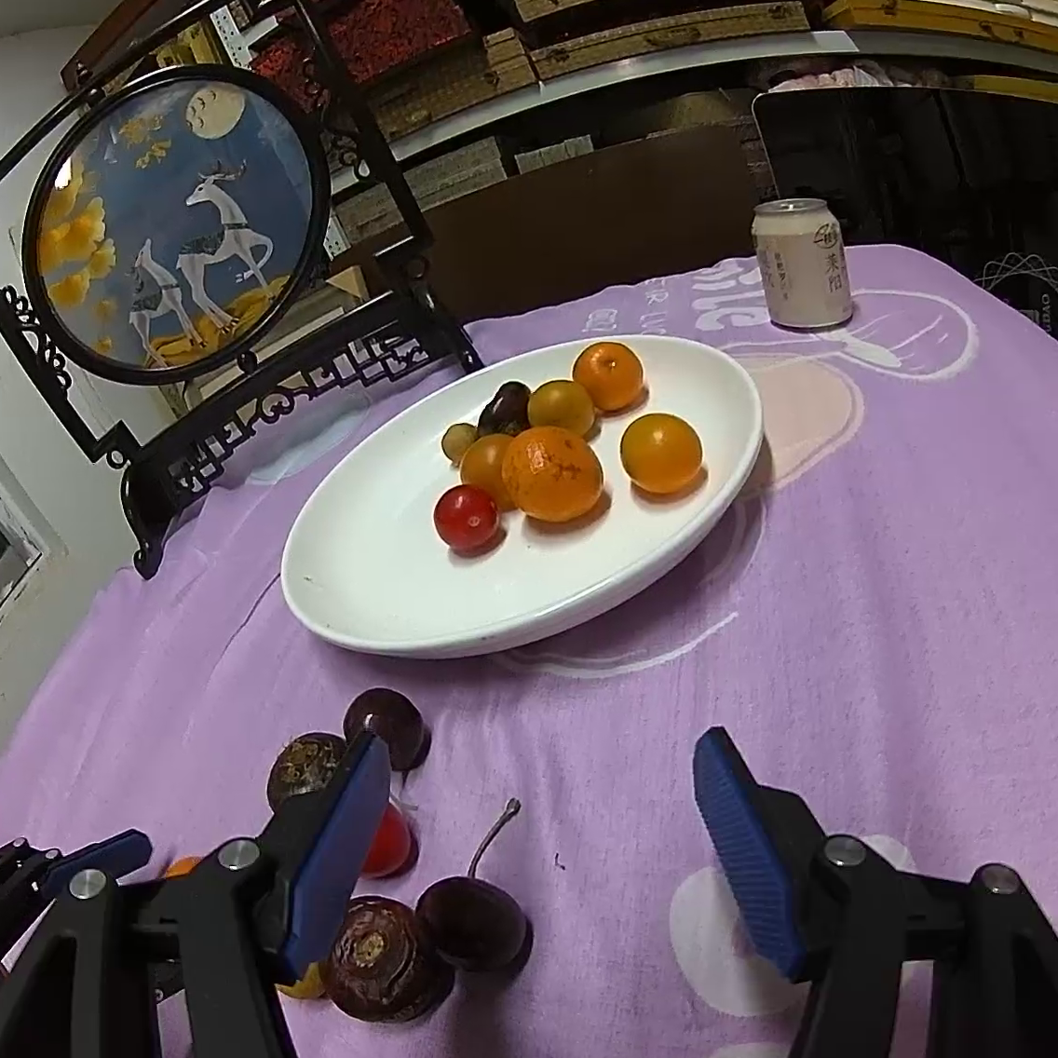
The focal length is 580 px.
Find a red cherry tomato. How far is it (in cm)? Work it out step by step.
Position in the image: (467, 521)
Edges: (443, 540), (489, 494)
Span in the image = sqrt((489 - 443)^2 + (540 - 494)^2) = 65 px
Real span: about 3.0 cm
Depth = focal length * real span / span in the image = 580 * 3.0 / 65 = 26.8 cm
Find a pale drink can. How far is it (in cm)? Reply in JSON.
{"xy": [798, 239], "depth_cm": 29.7}
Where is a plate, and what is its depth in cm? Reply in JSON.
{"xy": [369, 576], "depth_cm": 29.1}
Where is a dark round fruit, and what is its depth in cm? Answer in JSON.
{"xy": [385, 975], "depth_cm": 13.0}
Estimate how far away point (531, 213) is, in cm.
94.2
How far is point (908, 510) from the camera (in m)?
0.197
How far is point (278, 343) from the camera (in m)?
1.170
